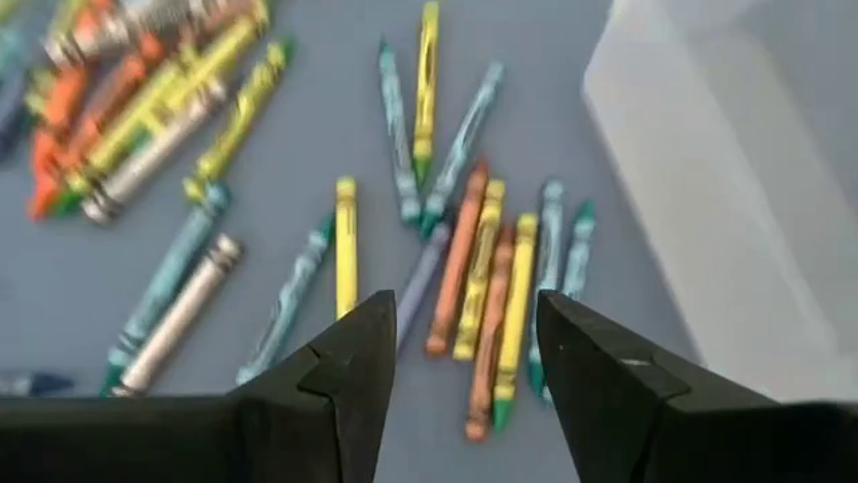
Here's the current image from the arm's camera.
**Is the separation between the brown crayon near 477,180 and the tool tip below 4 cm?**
No.

